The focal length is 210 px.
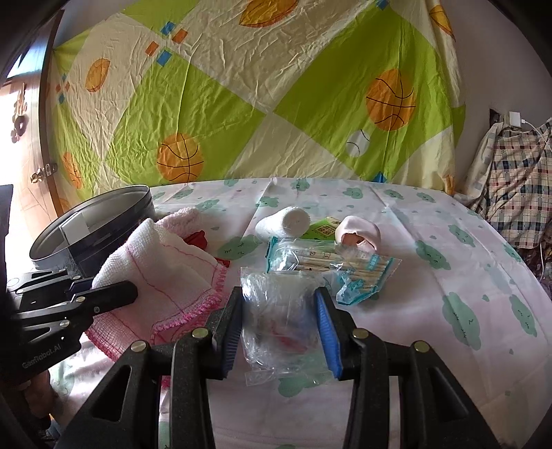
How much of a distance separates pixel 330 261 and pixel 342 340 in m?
0.107

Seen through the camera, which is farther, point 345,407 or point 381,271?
point 381,271

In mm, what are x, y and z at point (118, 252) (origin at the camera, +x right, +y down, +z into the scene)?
(-124, 12, 130)

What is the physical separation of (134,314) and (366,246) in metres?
0.203

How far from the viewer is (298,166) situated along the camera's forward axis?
50.3cm

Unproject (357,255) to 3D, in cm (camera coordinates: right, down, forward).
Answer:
(6.9, 1.5, 17.7)

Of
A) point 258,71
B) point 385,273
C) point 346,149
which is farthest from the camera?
point 346,149

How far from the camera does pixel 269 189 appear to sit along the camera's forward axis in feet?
1.457

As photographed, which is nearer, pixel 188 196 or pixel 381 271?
pixel 381 271

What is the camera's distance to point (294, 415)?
0.315 ft

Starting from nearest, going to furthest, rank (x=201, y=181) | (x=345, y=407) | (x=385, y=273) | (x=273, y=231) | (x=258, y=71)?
(x=345, y=407)
(x=385, y=273)
(x=273, y=231)
(x=258, y=71)
(x=201, y=181)

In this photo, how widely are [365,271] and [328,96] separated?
1.366 feet

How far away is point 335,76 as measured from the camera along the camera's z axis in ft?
1.183

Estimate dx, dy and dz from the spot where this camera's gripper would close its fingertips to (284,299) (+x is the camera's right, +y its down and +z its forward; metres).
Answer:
(0.002, -0.004, -0.022)

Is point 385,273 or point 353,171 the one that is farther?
point 353,171

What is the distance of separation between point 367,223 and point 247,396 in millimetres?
183

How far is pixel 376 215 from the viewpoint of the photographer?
325mm

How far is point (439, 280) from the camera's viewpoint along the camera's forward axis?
7.12 inches

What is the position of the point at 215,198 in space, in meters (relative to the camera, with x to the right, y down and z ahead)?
(-0.133, -0.083, 0.429)

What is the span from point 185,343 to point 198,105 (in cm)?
51.3

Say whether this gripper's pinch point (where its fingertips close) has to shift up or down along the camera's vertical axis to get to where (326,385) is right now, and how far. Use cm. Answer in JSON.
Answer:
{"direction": "down", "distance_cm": 6.1}

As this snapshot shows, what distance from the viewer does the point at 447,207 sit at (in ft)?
1.161

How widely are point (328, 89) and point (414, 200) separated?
1.015 ft

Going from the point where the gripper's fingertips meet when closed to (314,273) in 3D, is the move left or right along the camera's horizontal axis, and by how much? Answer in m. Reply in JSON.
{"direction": "right", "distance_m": 0.021}

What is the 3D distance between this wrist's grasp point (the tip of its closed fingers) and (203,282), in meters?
0.063

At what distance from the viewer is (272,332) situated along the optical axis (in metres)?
0.105

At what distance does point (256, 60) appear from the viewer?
345 mm
